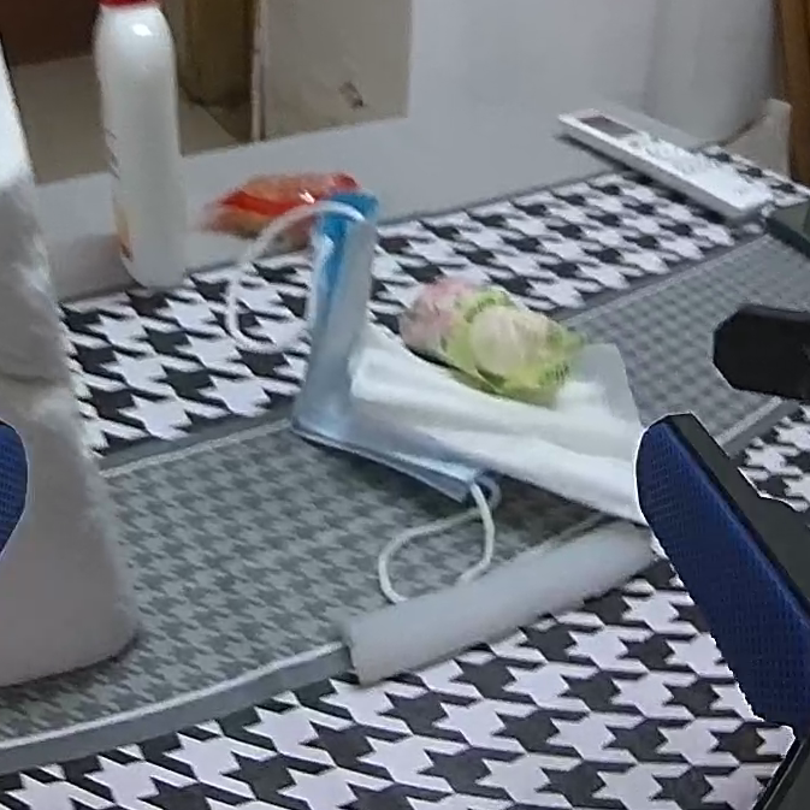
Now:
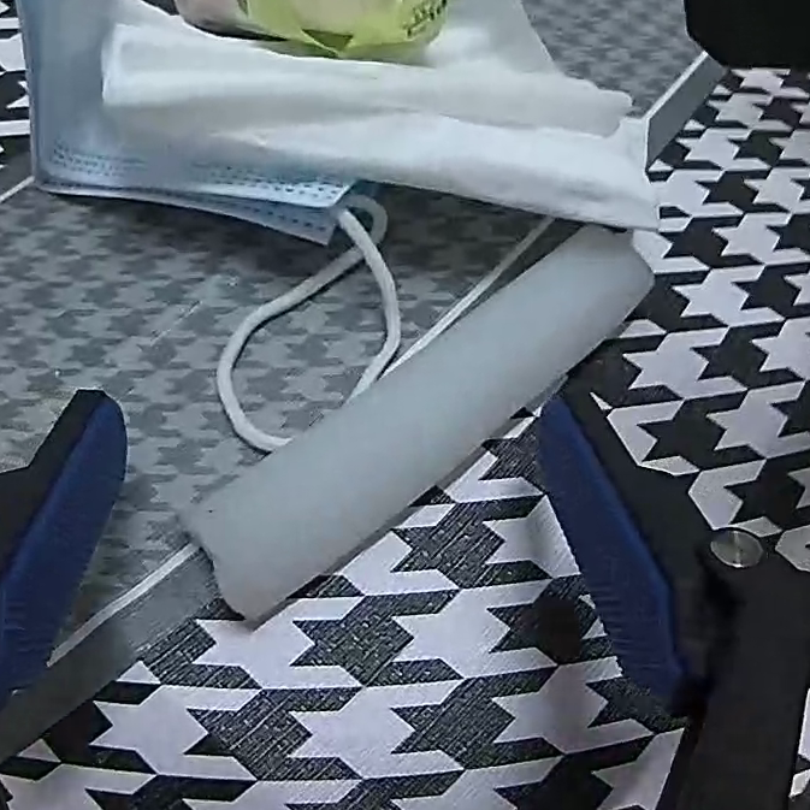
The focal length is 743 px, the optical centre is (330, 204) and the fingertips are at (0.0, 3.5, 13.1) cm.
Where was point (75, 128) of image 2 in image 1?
[323, 400]
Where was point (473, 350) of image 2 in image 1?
[529, 577]
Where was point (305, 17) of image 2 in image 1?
[480, 362]
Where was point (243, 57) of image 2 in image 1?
[437, 384]
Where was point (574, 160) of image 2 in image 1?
[622, 479]
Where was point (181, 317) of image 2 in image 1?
[365, 524]
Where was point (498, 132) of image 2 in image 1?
[577, 455]
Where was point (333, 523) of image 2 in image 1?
[422, 645]
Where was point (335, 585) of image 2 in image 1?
[413, 679]
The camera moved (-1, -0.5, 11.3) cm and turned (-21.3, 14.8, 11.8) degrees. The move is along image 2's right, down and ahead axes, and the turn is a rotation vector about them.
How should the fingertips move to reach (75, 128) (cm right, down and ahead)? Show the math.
In image 1: (323, 400)
Lens distortion: too large to triangulate
Estimated depth ≈ 17.8 cm
Right of the camera ≈ -6.4 cm
Down from the camera ≈ -1.9 cm
From the fingertips = (right, down, depth) − fingertips = (-6.4, -1.9, 17.8) − (0.0, 3.5, 13.1) = (-6.4, -5.4, 4.7) cm
Would the fingertips close on that exact spot? no
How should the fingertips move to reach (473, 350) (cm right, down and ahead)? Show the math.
In image 1: (529, 577)
Lens distortion: too large to triangulate
Estimated depth ≈ 13.7 cm
Right of the camera = (x − centre x) × depth / focal length = (473 − 330) × 13.7 / 743 = 2.6 cm
Down from the camera = (y − centre y) × depth / focal length = (350 − 204) × 13.7 / 743 = 2.7 cm
From the fingertips = (right, down, depth) − fingertips = (2.6, 2.7, 13.7) − (0.0, 3.5, 13.1) = (2.6, -0.8, 0.6) cm
Would the fingertips close on that exact spot? maybe
